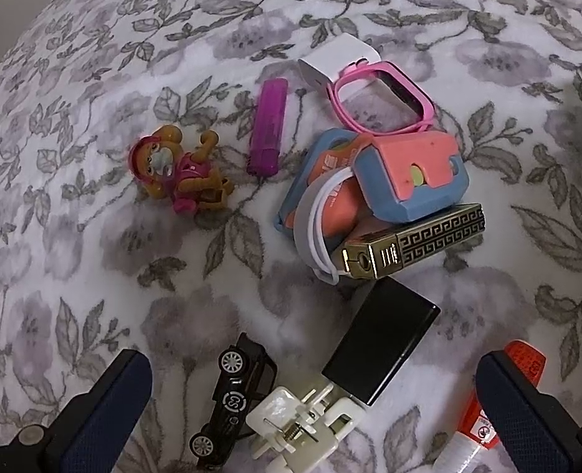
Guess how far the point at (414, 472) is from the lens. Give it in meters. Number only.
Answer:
0.15
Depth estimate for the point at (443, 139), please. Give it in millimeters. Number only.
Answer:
188
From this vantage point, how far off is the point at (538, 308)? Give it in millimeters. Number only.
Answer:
167
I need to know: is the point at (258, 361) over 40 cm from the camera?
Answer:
no
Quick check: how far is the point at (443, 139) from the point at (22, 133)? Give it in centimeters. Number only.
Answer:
44
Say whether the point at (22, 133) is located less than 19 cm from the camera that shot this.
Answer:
no
